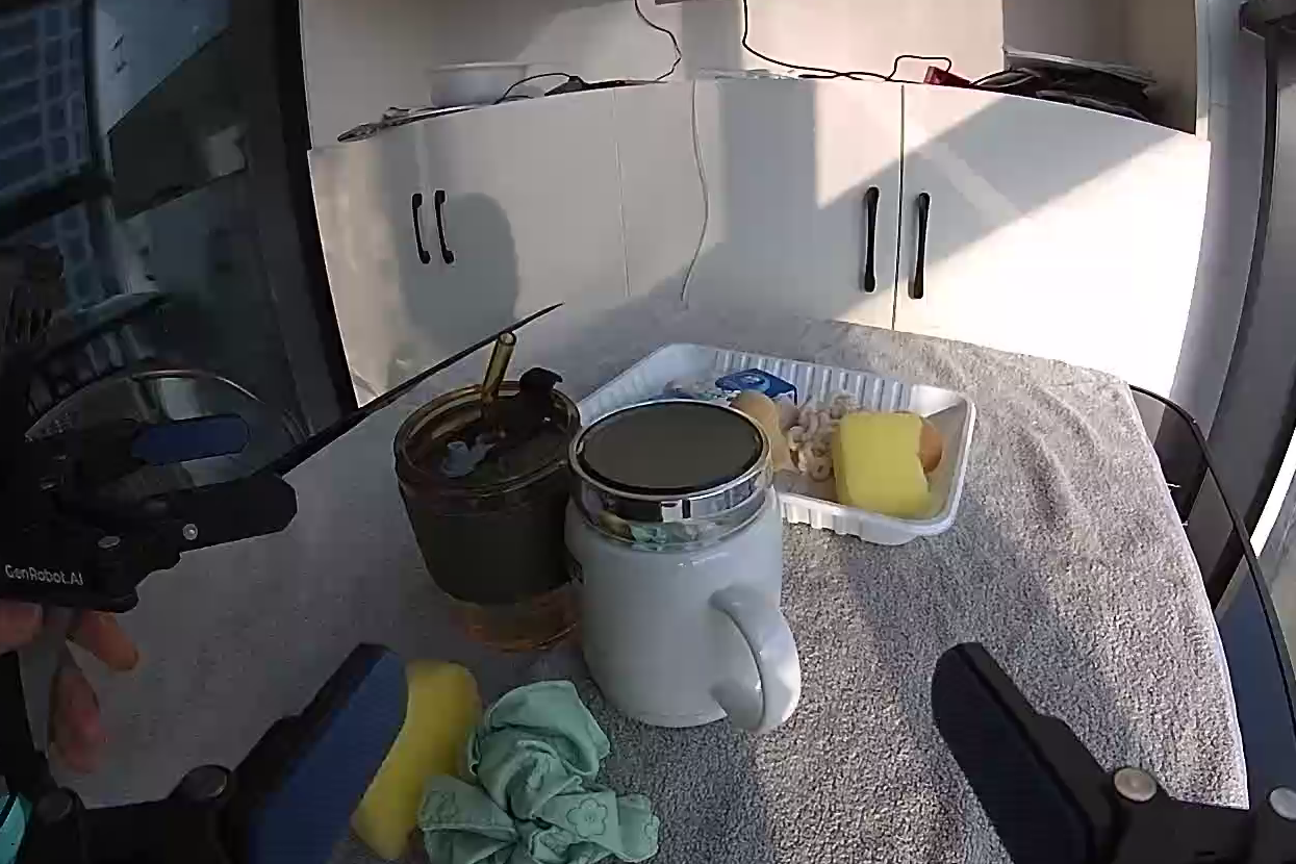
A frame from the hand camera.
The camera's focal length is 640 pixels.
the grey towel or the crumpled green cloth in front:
The crumpled green cloth
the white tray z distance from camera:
37.0 cm
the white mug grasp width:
7.9 cm
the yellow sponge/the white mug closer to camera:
The white mug
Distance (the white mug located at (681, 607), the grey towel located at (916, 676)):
13.4 cm
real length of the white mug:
14.1 cm
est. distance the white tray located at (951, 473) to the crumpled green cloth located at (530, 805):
31.0 cm
